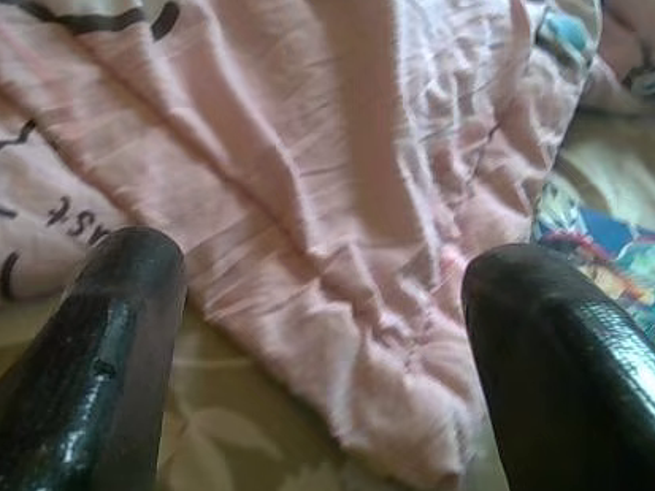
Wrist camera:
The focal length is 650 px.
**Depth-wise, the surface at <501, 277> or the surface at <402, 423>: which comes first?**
The surface at <501, 277>

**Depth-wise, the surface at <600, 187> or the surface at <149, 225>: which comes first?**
The surface at <149, 225>

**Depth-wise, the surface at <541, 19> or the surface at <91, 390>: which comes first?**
The surface at <91, 390>

